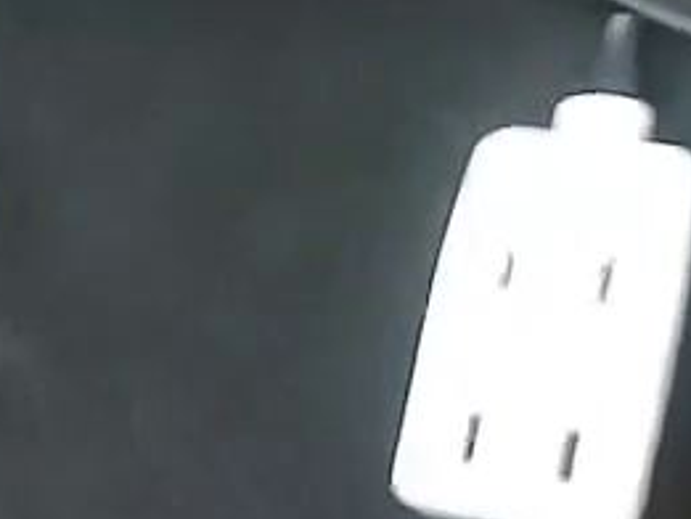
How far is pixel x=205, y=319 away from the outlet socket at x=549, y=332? 2.2 inches
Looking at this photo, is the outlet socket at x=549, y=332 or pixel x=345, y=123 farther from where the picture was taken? pixel x=345, y=123
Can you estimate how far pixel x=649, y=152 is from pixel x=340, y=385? 2.1 inches
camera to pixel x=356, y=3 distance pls 7.3 inches
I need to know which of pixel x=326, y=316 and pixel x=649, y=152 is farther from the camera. pixel x=326, y=316
